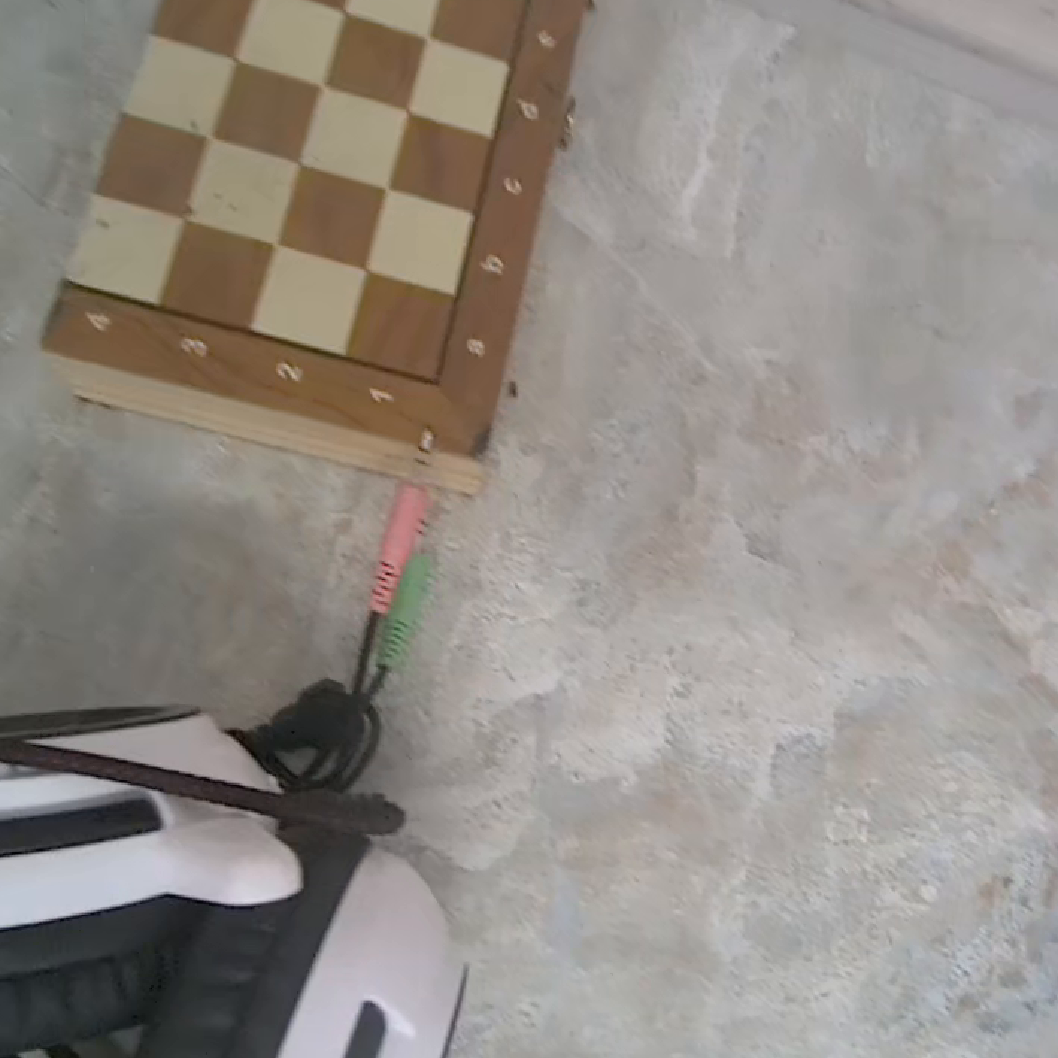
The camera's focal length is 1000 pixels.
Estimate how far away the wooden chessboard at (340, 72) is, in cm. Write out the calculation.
Real size ~ 12.1 cm
Edges: (154, 20), (563, 135)
Size in the image = sqrt((563 - 154)**2 + (135 - 20)**2) = 425 px
Depth = focal length * real size / size in the image = 1000 * 12.1 / 425 = 28.5 cm
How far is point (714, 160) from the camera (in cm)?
35.1
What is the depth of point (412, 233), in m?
0.290
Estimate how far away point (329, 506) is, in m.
0.298
